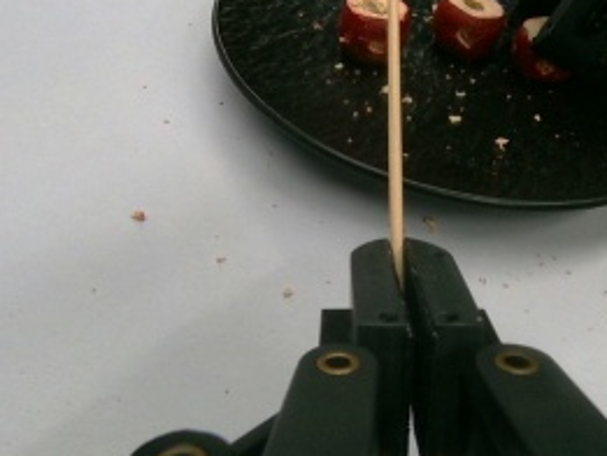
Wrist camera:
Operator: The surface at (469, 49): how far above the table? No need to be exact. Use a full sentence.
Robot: Measured up from the table, the surface at (469, 49) is at 16 mm.
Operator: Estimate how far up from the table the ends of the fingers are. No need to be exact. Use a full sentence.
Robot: The fingertips are 38 mm off the table.
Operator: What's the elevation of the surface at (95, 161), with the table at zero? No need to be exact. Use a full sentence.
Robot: The surface at (95, 161) is 0 mm above the table.
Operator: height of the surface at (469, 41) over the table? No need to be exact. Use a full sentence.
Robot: Measured up from the table, the surface at (469, 41) is at 19 mm.
